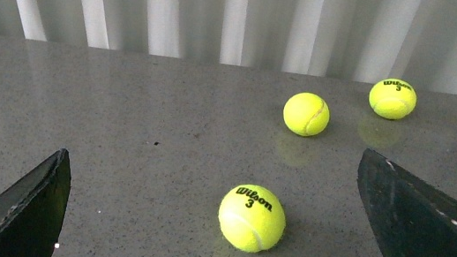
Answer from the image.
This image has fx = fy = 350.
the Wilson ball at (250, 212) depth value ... 0.356 meters
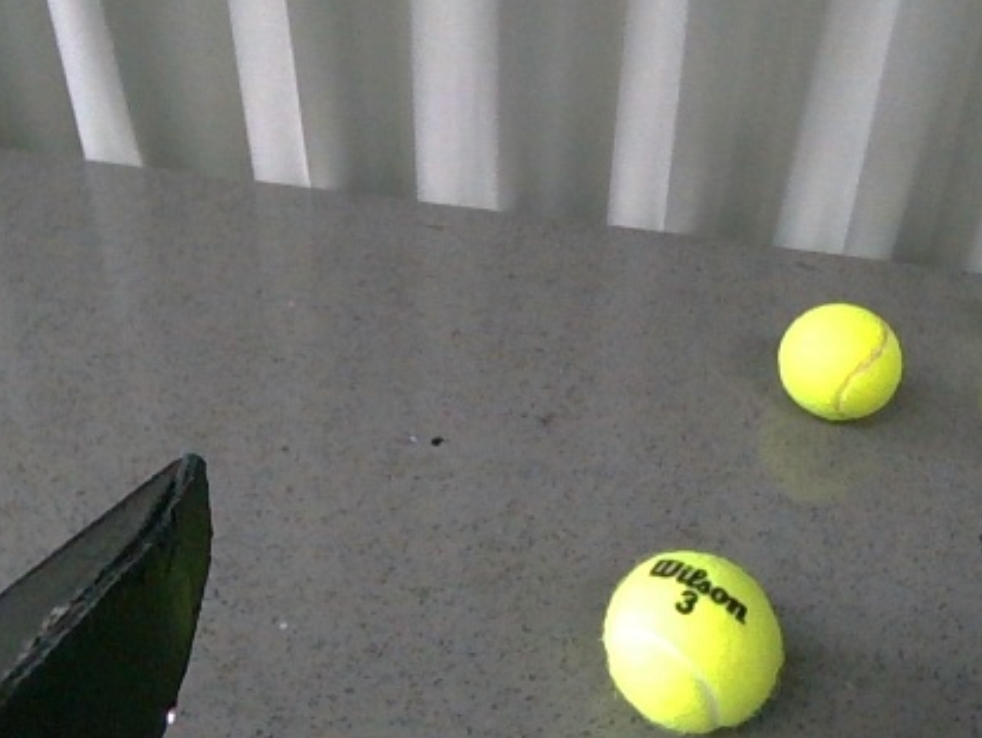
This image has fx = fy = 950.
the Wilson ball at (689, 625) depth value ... 0.355 meters
